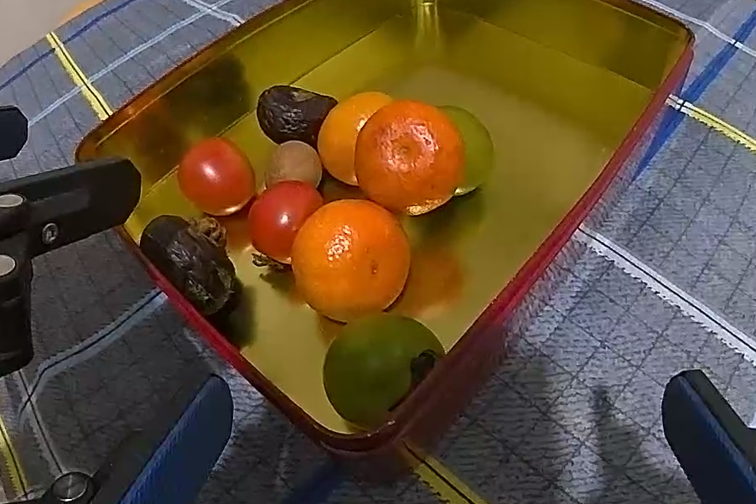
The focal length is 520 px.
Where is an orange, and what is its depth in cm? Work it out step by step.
Position in the image: (350, 255)
Endpoints: (294, 276), (407, 240)
Apparent size = √((407 - 294)² + (276 - 240)²) = 119 px
True size ≈ 3.8 cm
Depth = focal length × true size / apparent size = 520 × 3.8 / 119 = 16.6 cm
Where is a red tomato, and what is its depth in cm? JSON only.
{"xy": [215, 175], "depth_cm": 19.2}
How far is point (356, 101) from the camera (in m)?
0.198
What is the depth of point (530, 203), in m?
0.213
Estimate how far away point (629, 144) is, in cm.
16.6
